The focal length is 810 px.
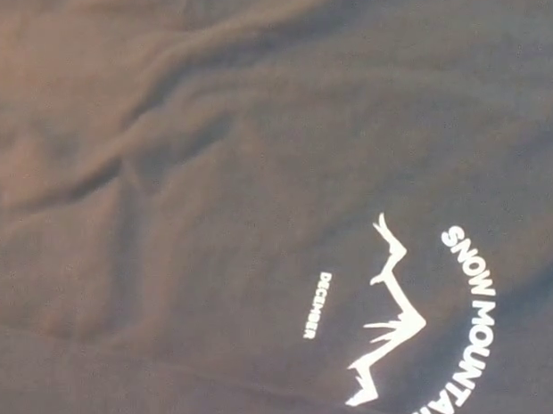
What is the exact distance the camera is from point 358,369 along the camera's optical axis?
1.056ft

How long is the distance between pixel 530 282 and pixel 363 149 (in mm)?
96

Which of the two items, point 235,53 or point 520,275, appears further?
point 235,53

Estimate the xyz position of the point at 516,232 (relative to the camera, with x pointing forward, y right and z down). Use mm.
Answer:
(332, 101, 11)

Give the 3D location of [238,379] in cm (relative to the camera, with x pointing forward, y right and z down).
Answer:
(33.0, -1.5, 7.0)

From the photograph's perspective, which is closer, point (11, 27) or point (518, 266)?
point (518, 266)

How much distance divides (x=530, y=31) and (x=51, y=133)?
230 millimetres

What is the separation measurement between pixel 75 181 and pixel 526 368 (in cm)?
21.6

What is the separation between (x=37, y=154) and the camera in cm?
39.2

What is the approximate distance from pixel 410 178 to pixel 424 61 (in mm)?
62

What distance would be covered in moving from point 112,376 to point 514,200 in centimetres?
18.3

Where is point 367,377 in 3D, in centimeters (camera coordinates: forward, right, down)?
(32.0, 3.6, 6.8)

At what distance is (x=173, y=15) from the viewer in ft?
1.347

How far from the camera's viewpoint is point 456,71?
372 millimetres

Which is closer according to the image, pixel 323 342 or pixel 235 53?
pixel 323 342

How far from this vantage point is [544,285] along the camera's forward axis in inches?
12.60

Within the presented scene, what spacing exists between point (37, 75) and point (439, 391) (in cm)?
24.5

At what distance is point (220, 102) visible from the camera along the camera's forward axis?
15.19 inches

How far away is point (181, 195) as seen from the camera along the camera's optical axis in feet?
1.215

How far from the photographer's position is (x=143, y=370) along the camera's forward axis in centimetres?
34.0

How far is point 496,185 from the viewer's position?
34.3cm
